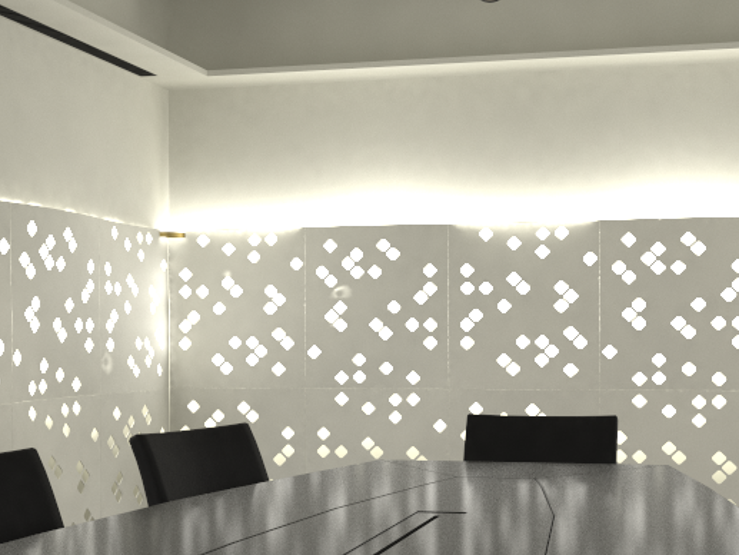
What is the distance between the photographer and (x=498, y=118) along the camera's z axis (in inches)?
202

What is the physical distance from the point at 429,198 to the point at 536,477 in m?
2.51

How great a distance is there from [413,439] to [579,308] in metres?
0.84

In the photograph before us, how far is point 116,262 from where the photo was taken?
491cm

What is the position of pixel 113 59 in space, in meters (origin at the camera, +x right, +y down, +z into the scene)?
(-0.97, -0.82, 4.92)

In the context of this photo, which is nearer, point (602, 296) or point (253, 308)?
point (602, 296)

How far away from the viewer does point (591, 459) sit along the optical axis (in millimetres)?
3326

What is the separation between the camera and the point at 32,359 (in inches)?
170

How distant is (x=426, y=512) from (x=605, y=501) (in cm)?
37

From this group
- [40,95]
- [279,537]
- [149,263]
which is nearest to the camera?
[279,537]

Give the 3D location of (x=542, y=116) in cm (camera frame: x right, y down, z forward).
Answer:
(69, -64, 507)

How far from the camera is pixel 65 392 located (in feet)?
14.9

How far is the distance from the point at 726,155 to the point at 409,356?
57.7 inches

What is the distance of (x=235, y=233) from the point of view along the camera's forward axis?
17.3 feet

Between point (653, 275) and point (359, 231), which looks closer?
point (653, 275)

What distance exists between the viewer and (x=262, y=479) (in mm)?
3137

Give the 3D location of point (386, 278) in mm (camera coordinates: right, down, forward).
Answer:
(70, 4, 5066)

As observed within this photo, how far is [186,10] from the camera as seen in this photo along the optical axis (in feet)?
18.1

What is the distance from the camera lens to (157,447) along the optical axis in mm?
2886

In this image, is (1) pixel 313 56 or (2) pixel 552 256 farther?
(1) pixel 313 56

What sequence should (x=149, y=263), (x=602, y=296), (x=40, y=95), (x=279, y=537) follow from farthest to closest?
(x=149, y=263)
(x=602, y=296)
(x=40, y=95)
(x=279, y=537)

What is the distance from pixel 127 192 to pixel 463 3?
5.08 feet

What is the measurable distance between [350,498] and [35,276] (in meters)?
2.18
